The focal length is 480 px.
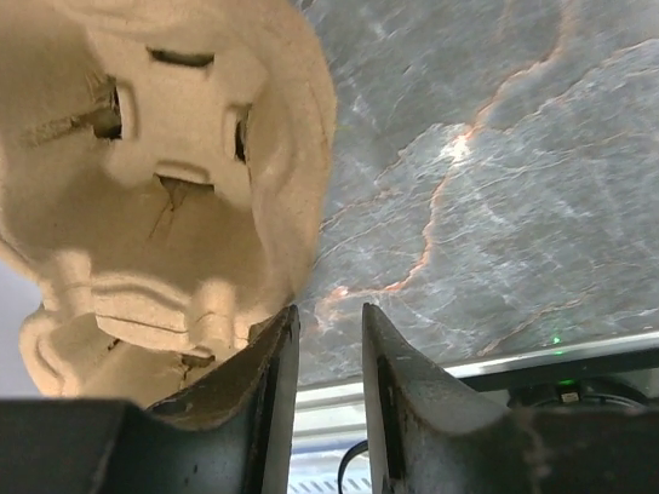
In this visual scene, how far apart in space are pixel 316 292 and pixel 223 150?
99mm

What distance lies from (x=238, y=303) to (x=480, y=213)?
0.334 feet

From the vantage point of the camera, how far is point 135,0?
97 millimetres

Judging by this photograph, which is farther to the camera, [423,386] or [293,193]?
[293,193]

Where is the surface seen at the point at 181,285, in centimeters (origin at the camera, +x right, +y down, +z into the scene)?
(-4.7, 1.2, 15.0)

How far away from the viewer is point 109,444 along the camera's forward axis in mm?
37

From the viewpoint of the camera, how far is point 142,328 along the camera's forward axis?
16.0 cm

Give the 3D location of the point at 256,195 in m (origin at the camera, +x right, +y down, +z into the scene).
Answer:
(-0.020, -0.014, 0.133)

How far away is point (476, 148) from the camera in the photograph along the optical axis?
17.2cm

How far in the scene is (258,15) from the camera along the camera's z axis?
9.7 cm

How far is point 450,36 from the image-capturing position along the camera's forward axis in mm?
150

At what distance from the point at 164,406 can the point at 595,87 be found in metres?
0.16

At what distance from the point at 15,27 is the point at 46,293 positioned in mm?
79

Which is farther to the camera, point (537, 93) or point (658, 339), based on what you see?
point (658, 339)

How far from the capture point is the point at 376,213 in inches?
7.81

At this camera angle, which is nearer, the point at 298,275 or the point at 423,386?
the point at 423,386

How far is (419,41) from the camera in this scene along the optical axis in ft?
0.50

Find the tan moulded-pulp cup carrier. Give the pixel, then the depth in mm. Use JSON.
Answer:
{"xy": [124, 179], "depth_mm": 159}
